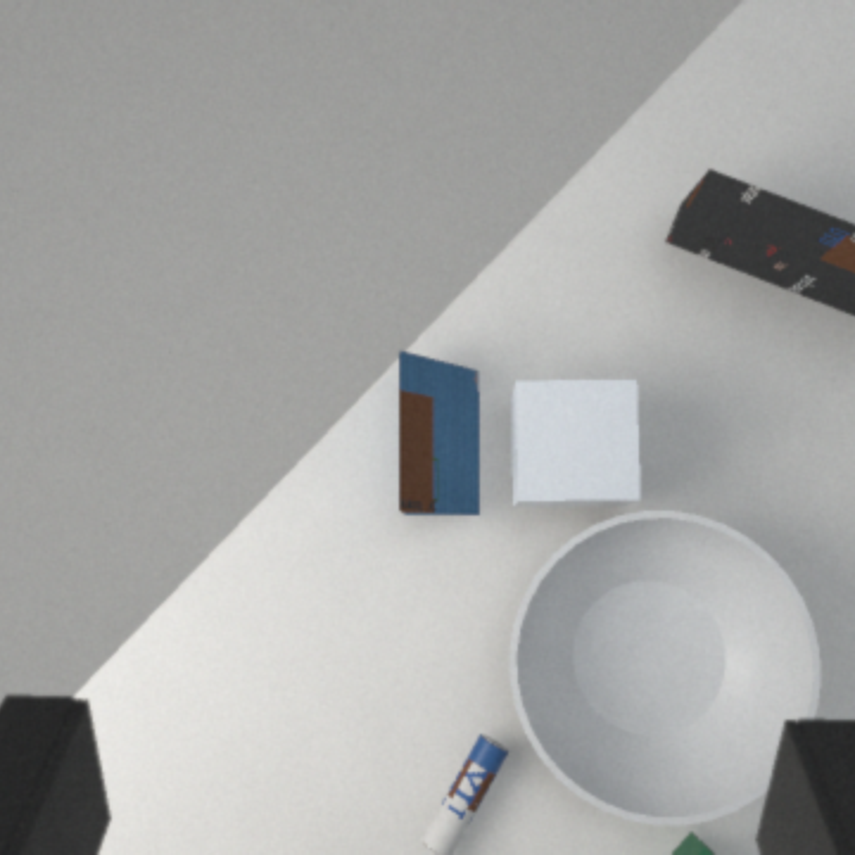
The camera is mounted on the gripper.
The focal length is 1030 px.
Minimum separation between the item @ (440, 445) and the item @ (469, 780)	0.093 m
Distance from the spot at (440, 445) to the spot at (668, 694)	0.144 m
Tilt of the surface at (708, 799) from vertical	23°
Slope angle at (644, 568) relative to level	36°
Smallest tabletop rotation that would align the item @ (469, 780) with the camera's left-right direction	60°
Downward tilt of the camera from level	82°
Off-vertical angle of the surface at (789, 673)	28°
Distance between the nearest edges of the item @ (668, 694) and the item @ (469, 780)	0.021 m
